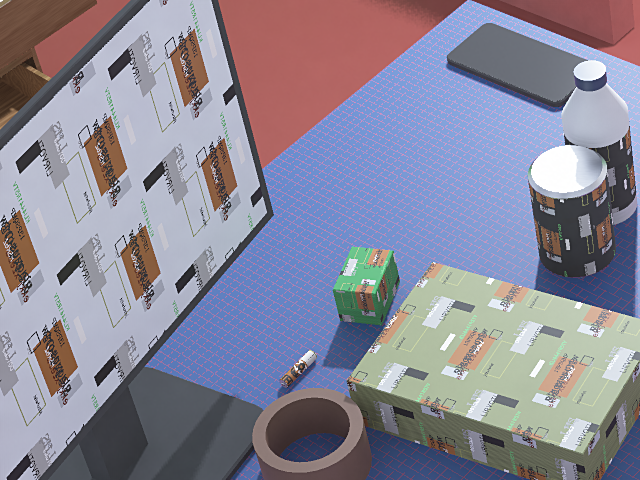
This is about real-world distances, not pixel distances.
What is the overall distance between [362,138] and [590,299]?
354 millimetres

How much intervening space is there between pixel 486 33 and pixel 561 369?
1.865 feet

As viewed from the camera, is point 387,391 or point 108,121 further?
point 387,391

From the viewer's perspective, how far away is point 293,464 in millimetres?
1794

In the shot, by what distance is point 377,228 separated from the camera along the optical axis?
2071 millimetres

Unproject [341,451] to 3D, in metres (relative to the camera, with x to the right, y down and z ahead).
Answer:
(0.019, 0.184, 1.795)

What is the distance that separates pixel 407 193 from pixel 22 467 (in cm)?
55.9

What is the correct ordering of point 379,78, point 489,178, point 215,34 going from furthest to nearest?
point 379,78 → point 489,178 → point 215,34

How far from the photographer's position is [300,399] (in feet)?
6.069

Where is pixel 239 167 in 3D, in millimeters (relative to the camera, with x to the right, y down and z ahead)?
(-74, -66, 1887)

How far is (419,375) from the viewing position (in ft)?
6.004

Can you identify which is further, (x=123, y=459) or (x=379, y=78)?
(x=379, y=78)

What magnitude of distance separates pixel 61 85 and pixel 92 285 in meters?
0.192

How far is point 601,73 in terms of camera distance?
191.8 centimetres

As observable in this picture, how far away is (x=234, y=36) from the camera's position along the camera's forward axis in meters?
3.794

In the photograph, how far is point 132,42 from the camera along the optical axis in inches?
67.03

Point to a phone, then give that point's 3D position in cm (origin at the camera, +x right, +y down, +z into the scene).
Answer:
(518, 63), at (21.3, -18.9, 221.1)

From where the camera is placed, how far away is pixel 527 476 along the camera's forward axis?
70.65 inches
